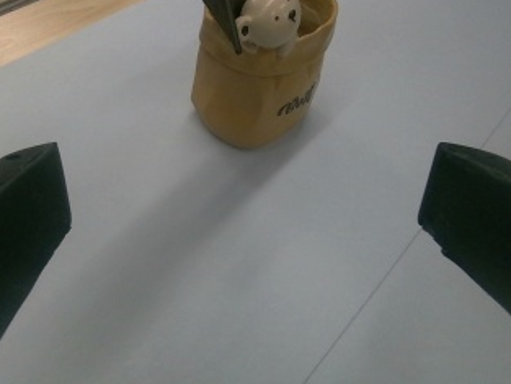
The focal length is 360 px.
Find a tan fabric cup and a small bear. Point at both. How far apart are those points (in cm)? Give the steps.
Tan fabric cup: at (253, 89), depth ≈ 19.4 cm
Small bear: at (268, 20), depth ≈ 15.4 cm
Difference in the image plane ≈ 1.9 cm
Depth difference = 19.4 - 15.4 = 4.0 cm
Distance = √(difference in the image plane² + depth difference²) = √(1.9² + 4.0²) = 4.4 cm
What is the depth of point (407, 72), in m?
0.287
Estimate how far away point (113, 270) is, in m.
0.189
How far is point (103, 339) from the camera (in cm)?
17.1
